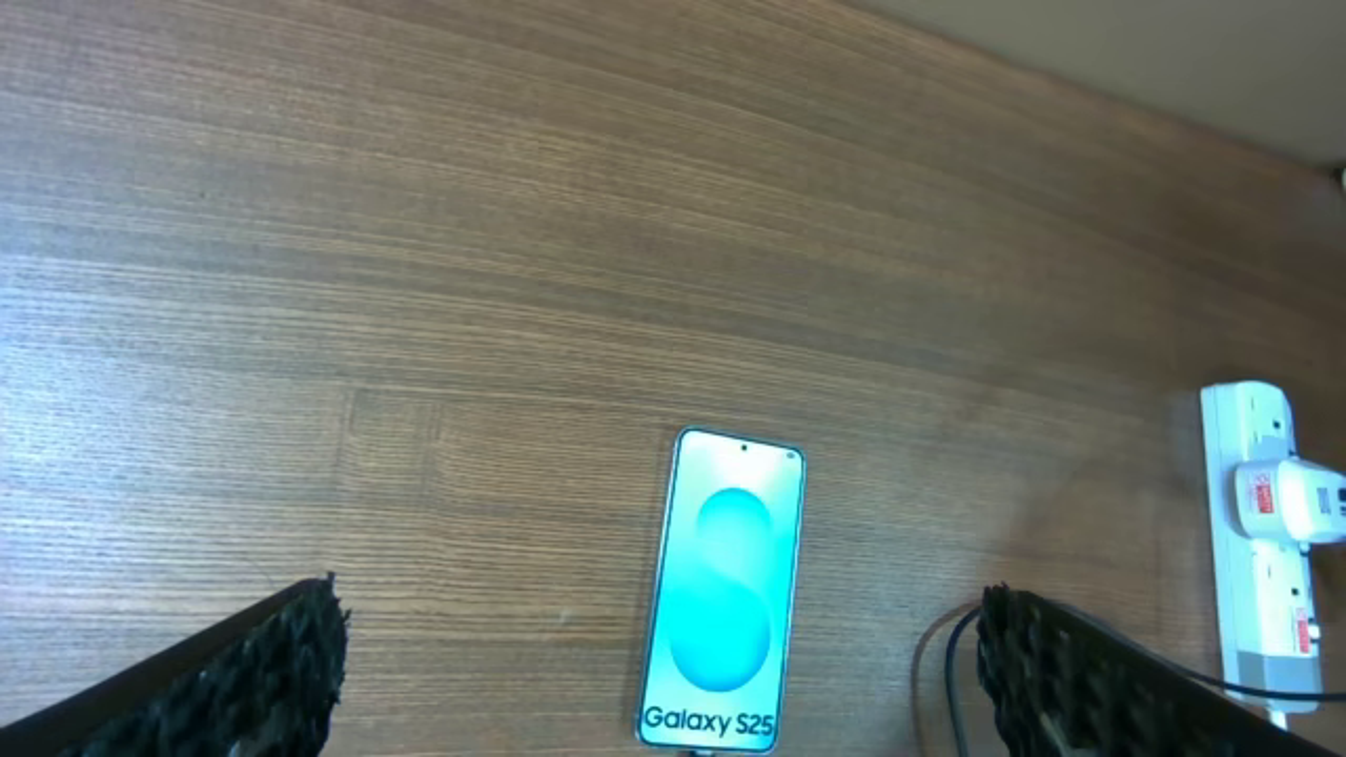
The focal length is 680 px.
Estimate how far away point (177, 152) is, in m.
0.296
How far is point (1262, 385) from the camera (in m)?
0.454
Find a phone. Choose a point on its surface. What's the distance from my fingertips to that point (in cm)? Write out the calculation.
Where the fingertips would meet: at (667, 621), depth: about 9.5 cm
Phone: at (718, 652), depth: about 32.0 cm
Ahead = object depth - fingertip depth = 32.0 - 9.5 = 22.5 cm
Right of the fingertips: about 2.2 cm
Down from the fingertips: about 9.4 cm
Total distance = sqrt(ahead^2 + right^2 + down^2) = sqrt(22.5^2 + 2.2^2 + 9.4^2) = 24.5 cm
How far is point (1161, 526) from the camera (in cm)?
43.6
